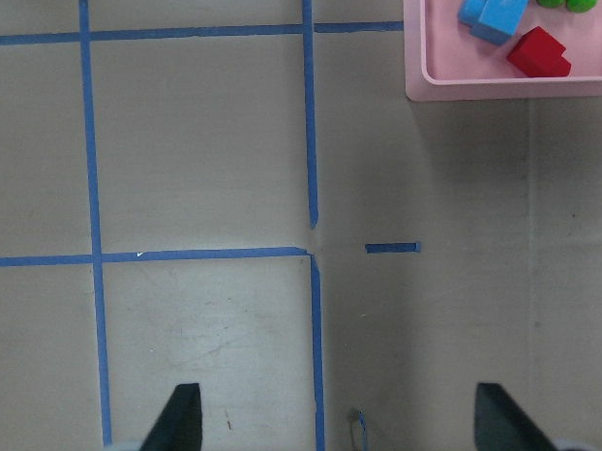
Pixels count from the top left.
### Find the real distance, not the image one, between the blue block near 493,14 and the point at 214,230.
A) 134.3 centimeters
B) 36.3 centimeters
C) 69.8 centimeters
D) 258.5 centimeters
B

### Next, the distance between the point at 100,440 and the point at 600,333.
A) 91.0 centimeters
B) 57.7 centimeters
B

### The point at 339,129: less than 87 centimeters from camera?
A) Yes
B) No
A

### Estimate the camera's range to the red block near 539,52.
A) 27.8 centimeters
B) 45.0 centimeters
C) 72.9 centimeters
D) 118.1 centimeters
B

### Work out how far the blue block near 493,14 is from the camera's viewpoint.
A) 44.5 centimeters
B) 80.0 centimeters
A

